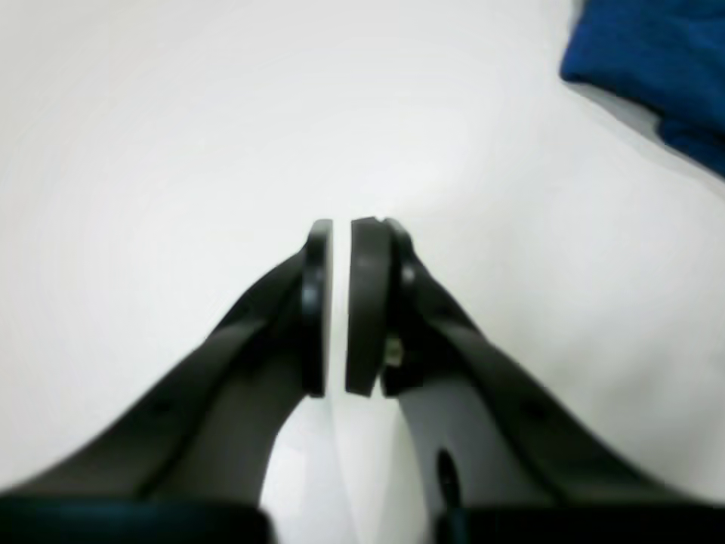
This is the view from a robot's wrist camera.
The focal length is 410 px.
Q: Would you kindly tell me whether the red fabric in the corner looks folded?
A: The fabric in the corner is actually dark blue, not red, and it does look folded or bunched.
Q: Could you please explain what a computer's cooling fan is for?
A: It moves air through the computer to carry heat away from parts such as the processor.
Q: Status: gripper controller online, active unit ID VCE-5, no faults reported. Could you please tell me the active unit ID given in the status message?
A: VCE-5
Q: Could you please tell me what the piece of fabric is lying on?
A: A plain white surface
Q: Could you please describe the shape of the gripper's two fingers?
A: They are roughly wedge-shaped, narrowing towards flat, upright tips that face each other.
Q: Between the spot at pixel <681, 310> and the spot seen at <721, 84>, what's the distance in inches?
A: Just about 4.1 inches.
